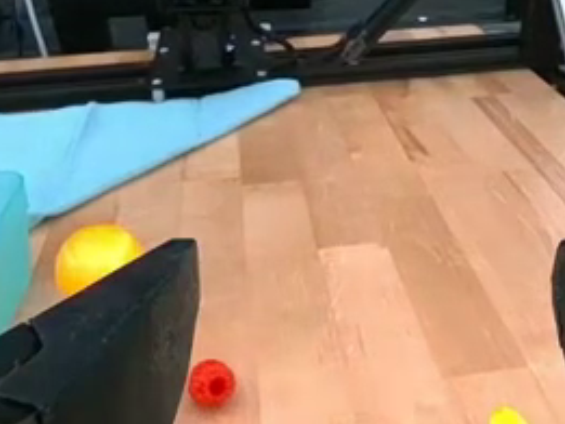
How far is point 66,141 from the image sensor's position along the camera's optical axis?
647 mm

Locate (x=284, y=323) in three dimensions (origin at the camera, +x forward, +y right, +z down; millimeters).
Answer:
(420, 2, 65)

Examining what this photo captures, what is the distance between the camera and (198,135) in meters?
0.638

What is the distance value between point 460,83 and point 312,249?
345 mm

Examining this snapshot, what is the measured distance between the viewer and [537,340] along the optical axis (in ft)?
1.290

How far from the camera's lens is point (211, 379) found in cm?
36.0

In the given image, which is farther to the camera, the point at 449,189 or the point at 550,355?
the point at 449,189

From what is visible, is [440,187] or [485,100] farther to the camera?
[485,100]

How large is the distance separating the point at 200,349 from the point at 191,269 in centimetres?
31.1

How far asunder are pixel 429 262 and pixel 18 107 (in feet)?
1.581

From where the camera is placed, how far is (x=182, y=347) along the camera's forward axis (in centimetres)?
9.9

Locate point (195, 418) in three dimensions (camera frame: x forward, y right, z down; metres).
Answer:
(0.361, -0.042, 0.102)

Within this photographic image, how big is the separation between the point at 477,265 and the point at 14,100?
0.513 m

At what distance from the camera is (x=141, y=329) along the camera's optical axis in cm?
8.3

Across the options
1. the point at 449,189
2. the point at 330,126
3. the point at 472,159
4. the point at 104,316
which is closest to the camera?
the point at 104,316

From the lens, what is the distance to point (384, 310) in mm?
424

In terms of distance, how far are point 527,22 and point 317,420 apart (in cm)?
55.5

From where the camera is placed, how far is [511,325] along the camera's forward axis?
40.5 centimetres

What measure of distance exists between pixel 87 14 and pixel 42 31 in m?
0.075

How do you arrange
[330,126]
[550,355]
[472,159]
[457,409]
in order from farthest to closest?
[330,126] → [472,159] → [550,355] → [457,409]

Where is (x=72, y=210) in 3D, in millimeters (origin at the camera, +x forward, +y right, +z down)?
(548, -160, -2)

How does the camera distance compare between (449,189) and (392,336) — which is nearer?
(392,336)

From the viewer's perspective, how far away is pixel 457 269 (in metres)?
0.453
